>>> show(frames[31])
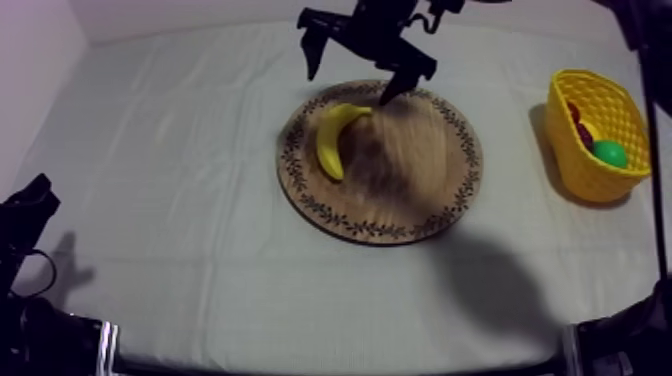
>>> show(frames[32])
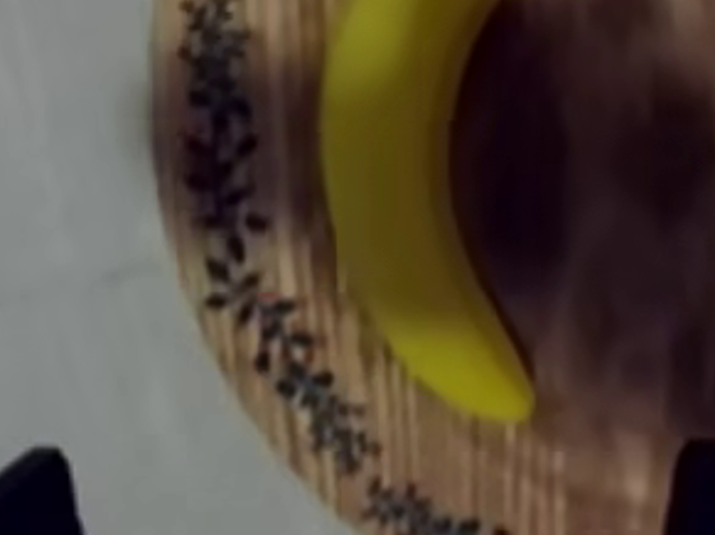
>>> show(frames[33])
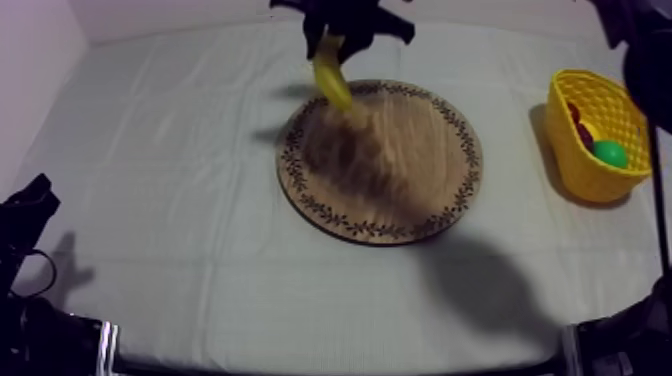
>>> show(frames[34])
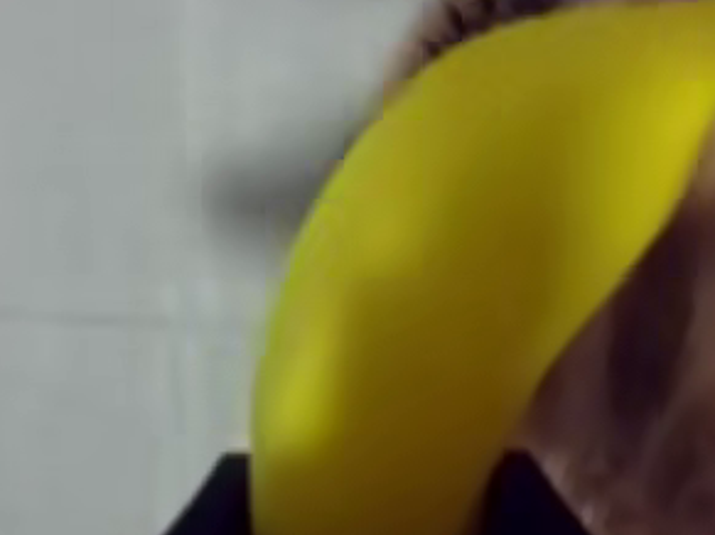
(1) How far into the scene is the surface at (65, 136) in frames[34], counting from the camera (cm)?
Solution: 35.6 cm
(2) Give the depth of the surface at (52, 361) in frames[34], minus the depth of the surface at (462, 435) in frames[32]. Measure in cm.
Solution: 10.3 cm
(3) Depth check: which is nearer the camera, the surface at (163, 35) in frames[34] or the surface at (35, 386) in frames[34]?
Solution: the surface at (163, 35) in frames[34]
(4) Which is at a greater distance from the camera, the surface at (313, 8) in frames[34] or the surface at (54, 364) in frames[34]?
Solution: the surface at (54, 364) in frames[34]
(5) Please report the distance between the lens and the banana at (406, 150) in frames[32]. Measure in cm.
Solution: 22.3 cm
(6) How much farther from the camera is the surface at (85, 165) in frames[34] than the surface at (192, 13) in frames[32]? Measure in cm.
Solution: 10.0 cm
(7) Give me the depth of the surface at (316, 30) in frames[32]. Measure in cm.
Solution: 24.8 cm
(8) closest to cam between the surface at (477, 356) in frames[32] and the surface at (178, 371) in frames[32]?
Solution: the surface at (477, 356) in frames[32]
